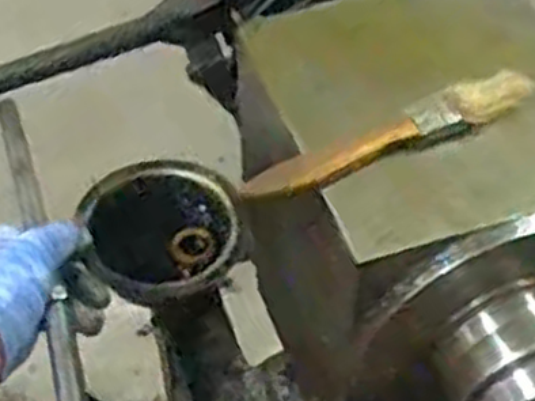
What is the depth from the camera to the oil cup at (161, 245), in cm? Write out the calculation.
Edge pixels: (76, 222), (242, 222)
True span across the view ~ 13.1 cm
Span in pixels = 242 - 76 = 166 px
Focal length ~ 960 px
Depth = focal length * true span / span in pixels = 960 * 13.1 / 166 = 75.8 cm
